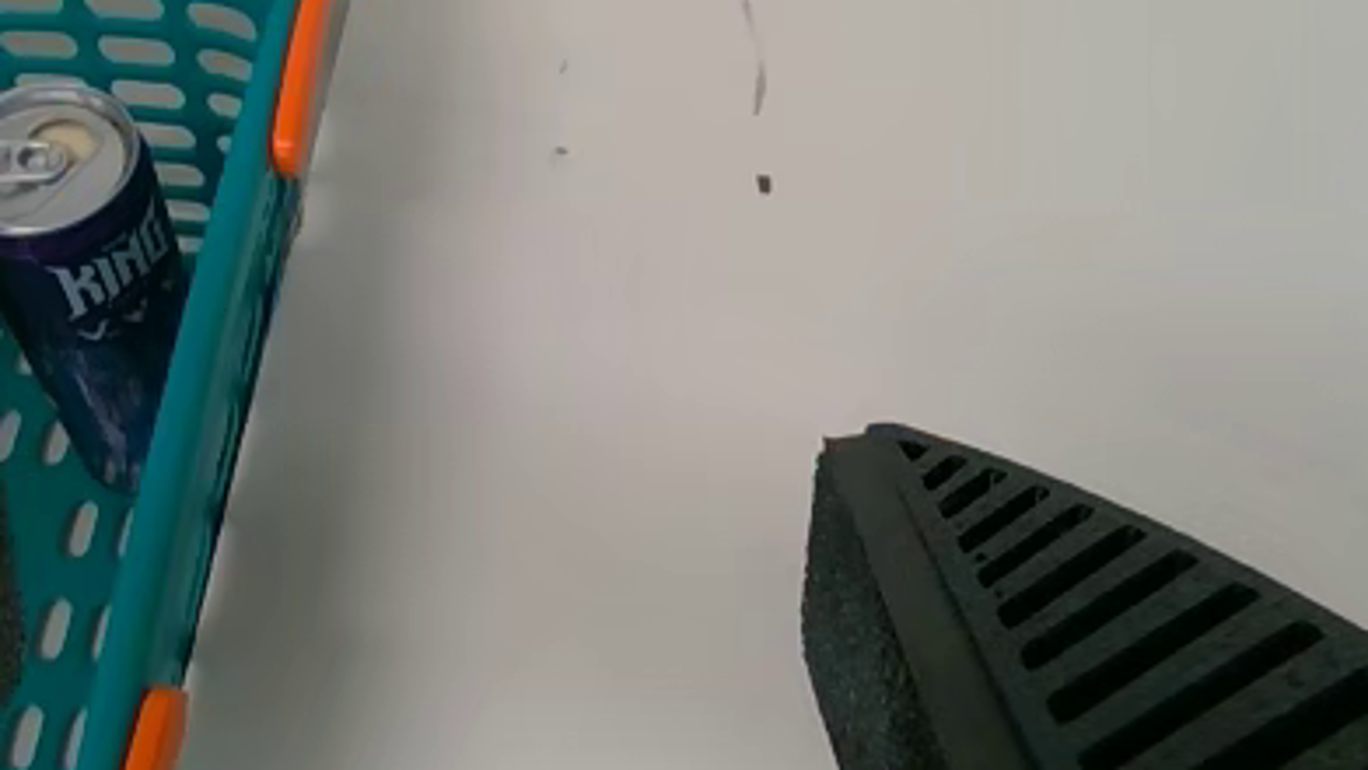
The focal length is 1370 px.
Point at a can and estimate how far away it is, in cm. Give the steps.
Position in the image: (50, 176)
Opposite edges: (8, 321), (173, 238)
Size in the image = sqrt((173 - 8)^2 + (321 - 238)^2) = 185 px
Physical size ≈ 5.3 cm
Depth = focal length * physical size / size in the image = 1370 * 5.3 / 185 = 39.2 cm
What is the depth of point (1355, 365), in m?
0.352
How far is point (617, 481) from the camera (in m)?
0.336
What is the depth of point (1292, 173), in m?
0.386
